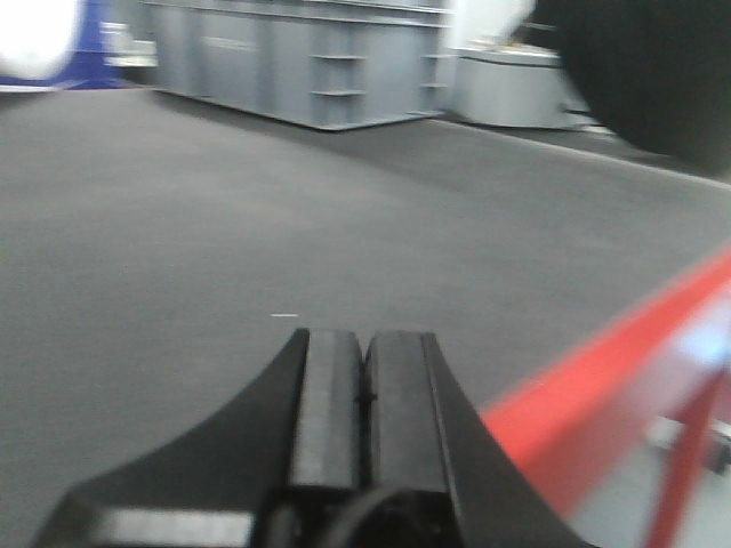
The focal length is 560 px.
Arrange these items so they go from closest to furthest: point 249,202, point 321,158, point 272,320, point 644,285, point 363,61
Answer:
point 272,320 < point 644,285 < point 249,202 < point 321,158 < point 363,61

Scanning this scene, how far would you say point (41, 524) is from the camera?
0.188 m

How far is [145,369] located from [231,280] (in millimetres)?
132

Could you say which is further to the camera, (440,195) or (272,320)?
(440,195)

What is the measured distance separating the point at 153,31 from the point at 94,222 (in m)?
0.767

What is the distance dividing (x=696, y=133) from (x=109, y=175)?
0.895m

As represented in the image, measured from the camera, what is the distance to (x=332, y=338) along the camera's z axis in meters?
0.112

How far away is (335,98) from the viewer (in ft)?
3.324

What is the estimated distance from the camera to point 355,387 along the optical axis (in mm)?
93

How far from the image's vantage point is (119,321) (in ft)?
1.242

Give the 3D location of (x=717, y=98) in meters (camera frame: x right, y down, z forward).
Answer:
(0.575, -0.231, 0.895)

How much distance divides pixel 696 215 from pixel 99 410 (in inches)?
27.69

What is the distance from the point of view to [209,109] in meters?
1.217

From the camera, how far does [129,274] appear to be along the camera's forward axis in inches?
17.69

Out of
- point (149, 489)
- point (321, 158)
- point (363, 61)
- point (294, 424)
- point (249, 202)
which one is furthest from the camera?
point (363, 61)

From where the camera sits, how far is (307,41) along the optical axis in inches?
38.08

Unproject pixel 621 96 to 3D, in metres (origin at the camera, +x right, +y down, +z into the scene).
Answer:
(0.461, -0.255, 0.975)

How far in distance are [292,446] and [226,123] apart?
3.480 ft

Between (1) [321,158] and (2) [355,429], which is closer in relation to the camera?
(2) [355,429]

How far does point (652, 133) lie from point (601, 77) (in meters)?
0.130

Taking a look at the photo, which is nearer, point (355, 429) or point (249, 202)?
point (355, 429)

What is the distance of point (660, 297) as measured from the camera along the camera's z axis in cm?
38.0

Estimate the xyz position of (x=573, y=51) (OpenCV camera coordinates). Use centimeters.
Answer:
(39.0, -34.2, 100.5)
